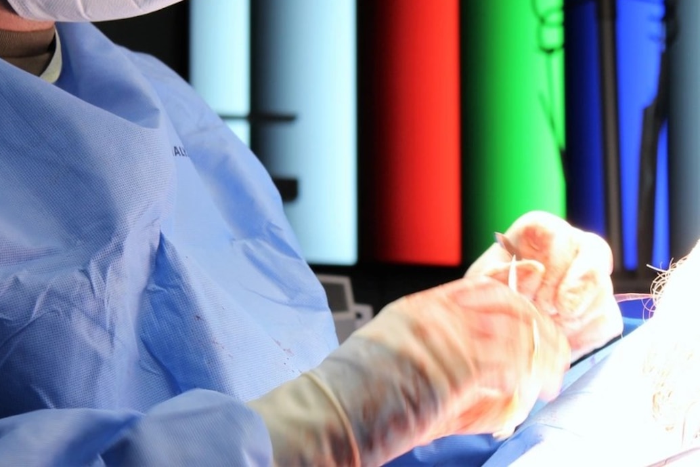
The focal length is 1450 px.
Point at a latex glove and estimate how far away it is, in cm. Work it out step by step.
Pixel: (561, 276)
Opposite edges: (510, 228), (618, 333)
Span in pixels = √((618 - 510)² + (333 - 228)²) = 151 px
Physical span ≈ 8.5 cm
Distance from the camera = focal length · physical span / span in pixels = 1450 · 8.5 / 151 = 81.6 cm
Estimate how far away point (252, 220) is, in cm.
93.7
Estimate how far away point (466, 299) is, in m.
0.757
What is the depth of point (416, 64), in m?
1.249
